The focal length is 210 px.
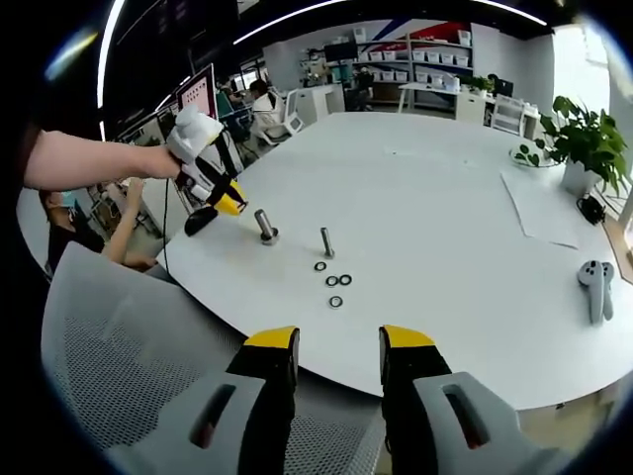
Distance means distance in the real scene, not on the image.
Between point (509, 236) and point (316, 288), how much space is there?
14.88 inches

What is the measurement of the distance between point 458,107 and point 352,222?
2.90 m

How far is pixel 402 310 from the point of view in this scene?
0.26 meters

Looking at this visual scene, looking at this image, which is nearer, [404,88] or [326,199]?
[326,199]

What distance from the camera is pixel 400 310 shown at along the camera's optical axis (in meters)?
0.26

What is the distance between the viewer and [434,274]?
0.924 feet

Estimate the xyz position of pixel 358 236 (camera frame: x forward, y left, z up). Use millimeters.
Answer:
(364, -48, 1)

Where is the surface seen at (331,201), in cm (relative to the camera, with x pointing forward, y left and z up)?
(45.0, -0.2, 7.6)

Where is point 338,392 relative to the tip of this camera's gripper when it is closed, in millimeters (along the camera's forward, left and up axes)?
(68, 2, -129)

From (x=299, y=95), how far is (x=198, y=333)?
400.1 cm

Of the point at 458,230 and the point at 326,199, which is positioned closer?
the point at 458,230

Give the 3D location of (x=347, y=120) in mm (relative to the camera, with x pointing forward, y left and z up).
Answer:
(942, -84, 591)

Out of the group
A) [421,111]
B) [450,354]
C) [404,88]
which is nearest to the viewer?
[450,354]

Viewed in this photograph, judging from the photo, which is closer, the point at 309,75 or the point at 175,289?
the point at 175,289

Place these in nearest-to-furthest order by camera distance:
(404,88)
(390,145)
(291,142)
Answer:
(390,145) → (291,142) → (404,88)

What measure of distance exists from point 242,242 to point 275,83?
5.84 m

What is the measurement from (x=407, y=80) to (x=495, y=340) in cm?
574.8

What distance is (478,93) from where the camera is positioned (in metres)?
2.01

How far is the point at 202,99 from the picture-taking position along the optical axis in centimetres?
53.2

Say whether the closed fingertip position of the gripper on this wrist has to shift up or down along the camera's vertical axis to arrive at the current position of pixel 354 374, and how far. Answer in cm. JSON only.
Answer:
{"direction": "down", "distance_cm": 10.8}

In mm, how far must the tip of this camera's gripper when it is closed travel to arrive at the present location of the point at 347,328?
139

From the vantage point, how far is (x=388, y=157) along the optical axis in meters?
0.56

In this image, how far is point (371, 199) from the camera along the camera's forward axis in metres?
0.43

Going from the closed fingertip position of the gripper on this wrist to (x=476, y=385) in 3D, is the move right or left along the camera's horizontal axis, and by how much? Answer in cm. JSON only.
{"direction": "right", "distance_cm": 3.9}

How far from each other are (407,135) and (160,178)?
77.8 cm

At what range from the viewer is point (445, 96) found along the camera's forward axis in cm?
363.9

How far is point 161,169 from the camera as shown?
238mm
